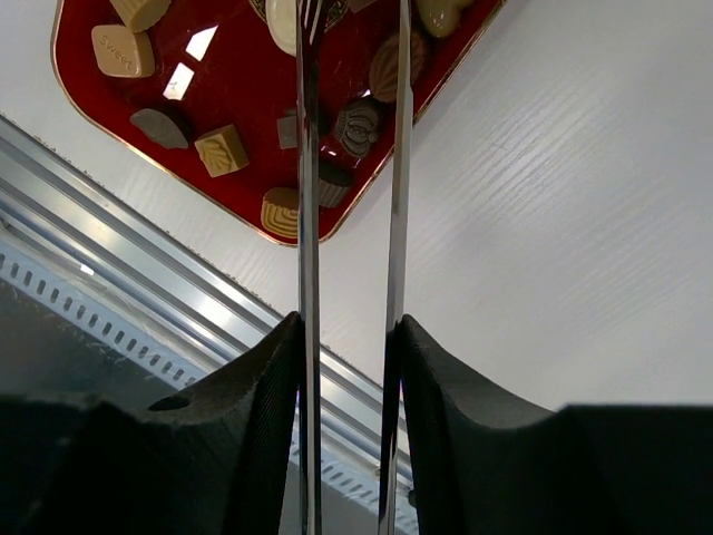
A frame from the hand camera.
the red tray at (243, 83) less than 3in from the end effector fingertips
No

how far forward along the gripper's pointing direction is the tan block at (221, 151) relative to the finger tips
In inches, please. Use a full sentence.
Along where the gripper points, the separation between its tips and the tan block at (221, 151) is 4.3in.

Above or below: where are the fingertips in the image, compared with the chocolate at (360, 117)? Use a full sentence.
In the image, the fingertips are below the chocolate at (360, 117).

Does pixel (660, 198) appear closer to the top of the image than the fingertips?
Yes.

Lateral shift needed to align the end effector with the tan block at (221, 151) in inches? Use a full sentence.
The lateral move that lines the hand up with the tan block at (221, 151) is 2.7in to the left.

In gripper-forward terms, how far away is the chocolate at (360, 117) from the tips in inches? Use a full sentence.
The gripper's remaining advance to be level with the chocolate at (360, 117) is 4.1in.

